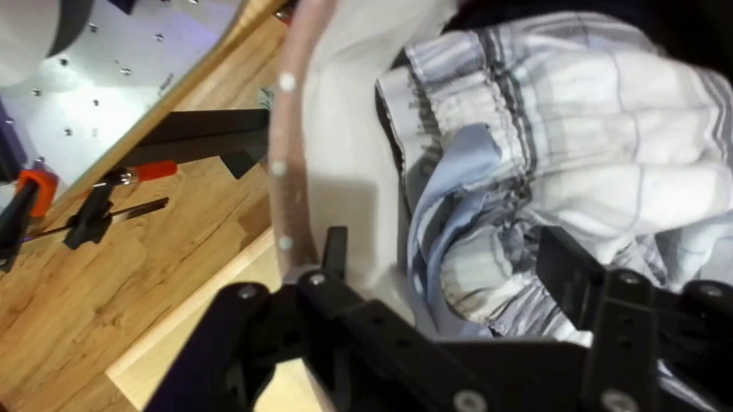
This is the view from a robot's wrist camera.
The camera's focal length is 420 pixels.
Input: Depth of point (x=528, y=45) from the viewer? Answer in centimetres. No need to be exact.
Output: 23 centimetres.
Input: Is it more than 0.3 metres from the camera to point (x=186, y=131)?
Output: Yes.
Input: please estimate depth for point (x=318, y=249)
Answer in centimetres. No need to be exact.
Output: 16 centimetres.
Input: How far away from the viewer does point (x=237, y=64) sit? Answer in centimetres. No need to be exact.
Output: 108 centimetres.
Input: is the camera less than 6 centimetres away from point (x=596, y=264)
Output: No.
